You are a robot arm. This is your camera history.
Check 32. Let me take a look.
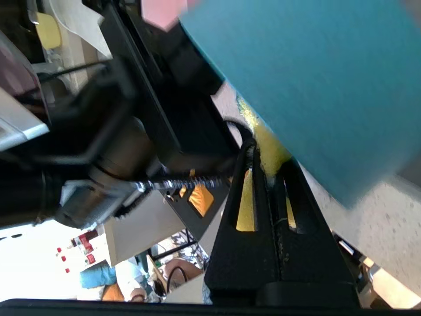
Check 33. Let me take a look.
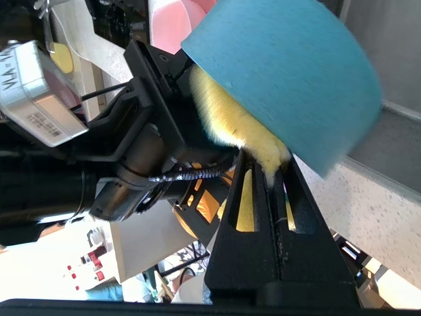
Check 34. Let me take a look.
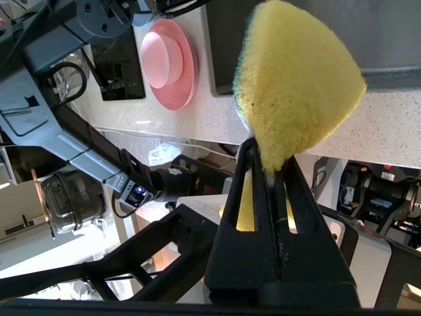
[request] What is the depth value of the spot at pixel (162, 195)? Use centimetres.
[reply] 69.9
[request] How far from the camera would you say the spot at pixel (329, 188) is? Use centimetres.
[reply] 116.0
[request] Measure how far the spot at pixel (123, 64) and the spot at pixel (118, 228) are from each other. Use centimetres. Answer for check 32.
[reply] 162.6
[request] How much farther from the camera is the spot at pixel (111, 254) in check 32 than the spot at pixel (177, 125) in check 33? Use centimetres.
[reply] 148.3
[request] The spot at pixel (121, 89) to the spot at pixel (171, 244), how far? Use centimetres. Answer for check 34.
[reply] 68.2
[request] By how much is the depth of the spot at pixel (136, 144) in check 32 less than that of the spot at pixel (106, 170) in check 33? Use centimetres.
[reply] 5.7
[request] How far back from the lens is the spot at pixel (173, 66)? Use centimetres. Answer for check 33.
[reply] 21.1
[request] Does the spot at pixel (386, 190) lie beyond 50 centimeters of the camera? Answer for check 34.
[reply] yes
